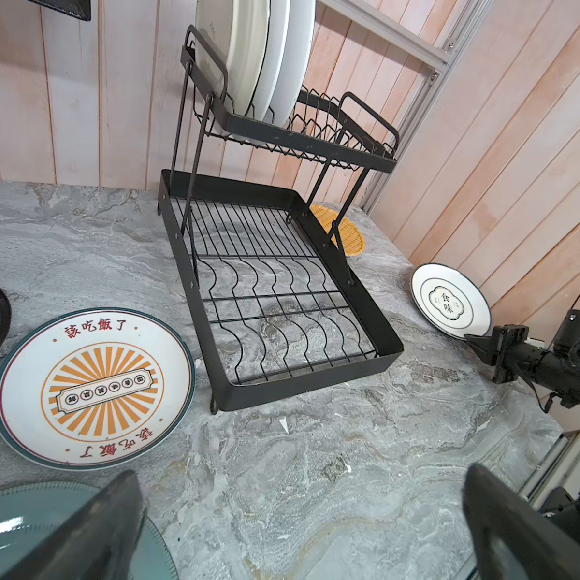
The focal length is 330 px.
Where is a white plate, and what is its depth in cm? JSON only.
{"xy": [93, 391], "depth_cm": 34.3}
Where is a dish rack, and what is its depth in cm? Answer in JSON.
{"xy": [293, 329], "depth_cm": 52.4}
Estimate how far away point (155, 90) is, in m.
0.545
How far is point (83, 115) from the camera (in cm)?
51.6
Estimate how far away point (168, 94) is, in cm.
55.9
